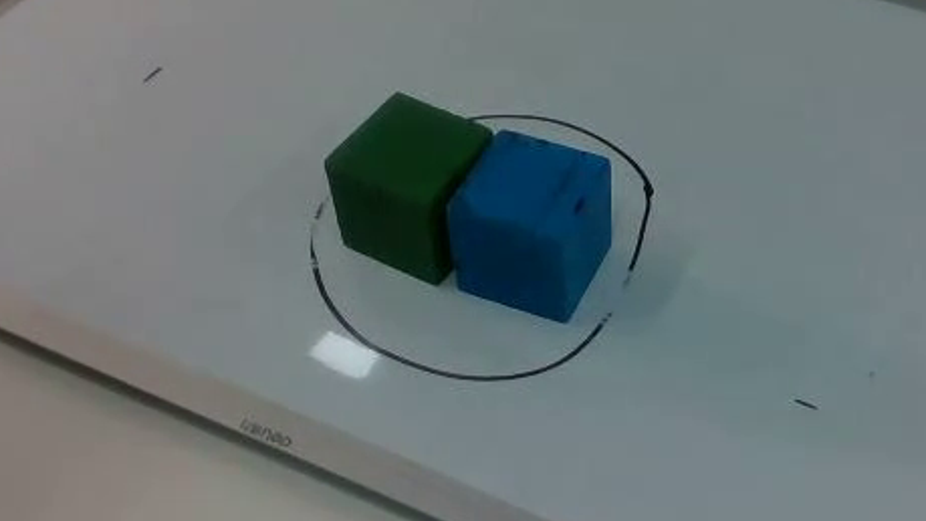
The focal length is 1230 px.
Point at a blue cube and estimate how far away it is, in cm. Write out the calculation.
Position in the image: (527, 217)
Endpoints: (503, 304), (554, 144)
Span in pixels = sqrt((554 - 503)^2 + (304 - 144)^2) = 168 px
Physical span: about 6.7 cm
Depth = focal length * physical span / span in pixels = 1230 * 6.7 / 168 = 49.1 cm
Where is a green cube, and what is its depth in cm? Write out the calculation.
Position in the image: (402, 162)
Endpoints: (372, 257), (431, 105)
Span in pixels = sqrt((431 - 372)^2 + (257 - 105)^2) = 163 px
Physical span: about 6.7 cm
Depth = focal length * physical span / span in pixels = 1230 * 6.7 / 163 = 50.6 cm
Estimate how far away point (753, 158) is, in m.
0.564
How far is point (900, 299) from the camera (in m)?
0.509
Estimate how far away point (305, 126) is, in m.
0.575
